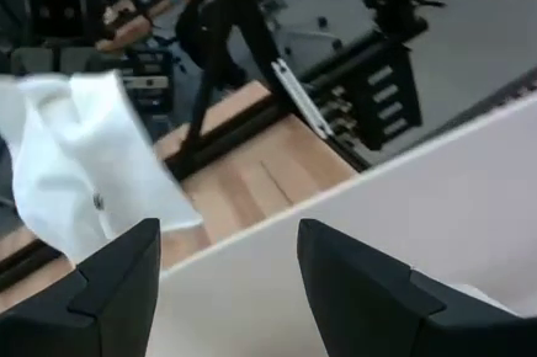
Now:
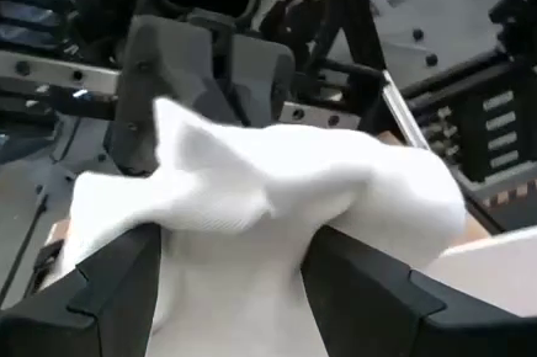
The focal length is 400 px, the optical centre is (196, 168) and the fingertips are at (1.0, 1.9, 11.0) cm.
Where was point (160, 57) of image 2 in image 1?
[25, 67]
